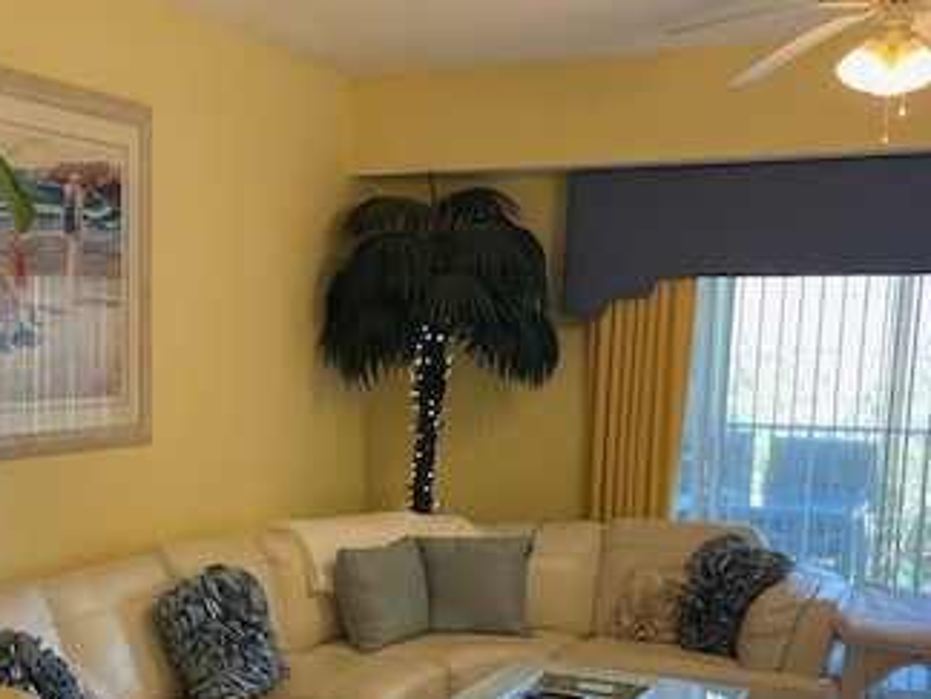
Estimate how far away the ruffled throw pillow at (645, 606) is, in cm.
518.0
